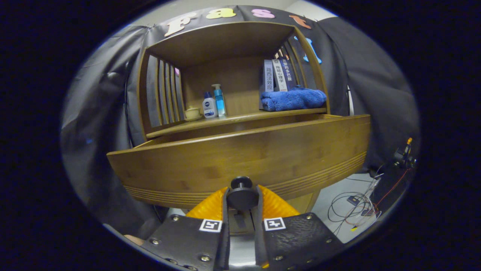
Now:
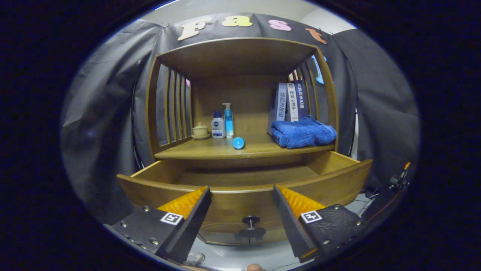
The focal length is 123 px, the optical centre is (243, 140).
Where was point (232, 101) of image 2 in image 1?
[221, 83]
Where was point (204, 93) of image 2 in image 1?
[193, 79]
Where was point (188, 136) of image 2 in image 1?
[181, 119]
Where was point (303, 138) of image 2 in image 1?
[290, 99]
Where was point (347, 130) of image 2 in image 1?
[340, 106]
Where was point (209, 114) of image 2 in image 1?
[200, 97]
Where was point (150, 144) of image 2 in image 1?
[143, 127]
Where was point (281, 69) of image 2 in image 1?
[266, 50]
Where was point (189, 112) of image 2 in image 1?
[181, 98]
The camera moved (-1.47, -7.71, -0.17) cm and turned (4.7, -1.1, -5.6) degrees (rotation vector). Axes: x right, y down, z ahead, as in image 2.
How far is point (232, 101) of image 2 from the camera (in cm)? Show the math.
In image 1: (221, 83)
Lens distortion: too large to triangulate
Estimated depth ≈ 63.7 cm
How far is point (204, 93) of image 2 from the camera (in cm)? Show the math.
In image 1: (193, 79)
Lens distortion: too large to triangulate
Estimated depth ≈ 62.4 cm
